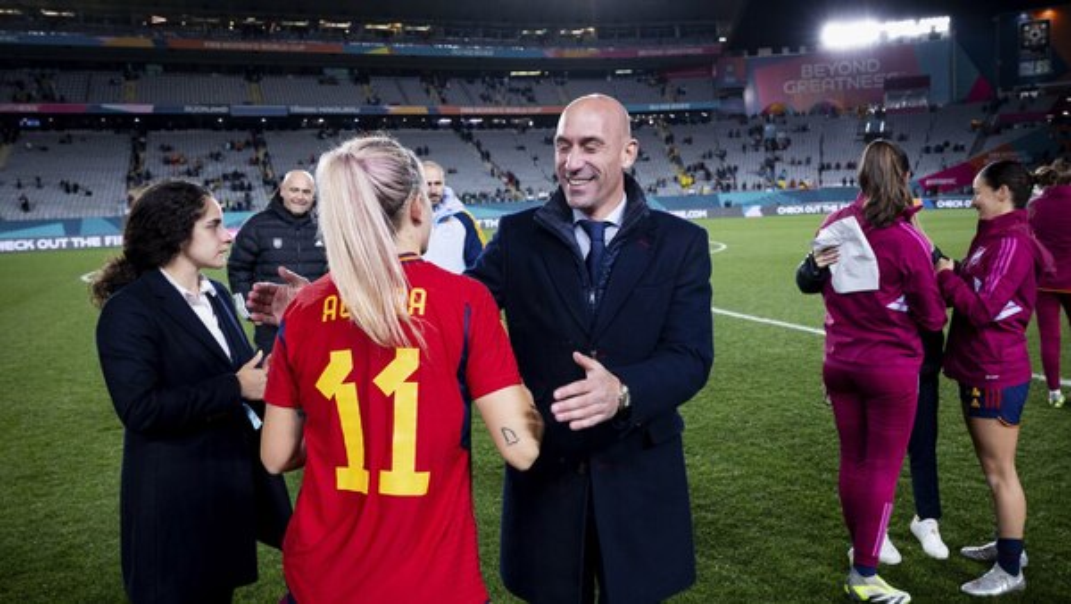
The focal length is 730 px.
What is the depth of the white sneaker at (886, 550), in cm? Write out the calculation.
Edges: (850, 563), (896, 547)
True size across the view ≈ 26.8 cm
Size in pixels = sqrt((896 - 850)^2 + (563 - 547)^2) = 49 px
Distance = focal length * true size / size in pixels = 730 * 26.8 / 49 = 399.3 cm
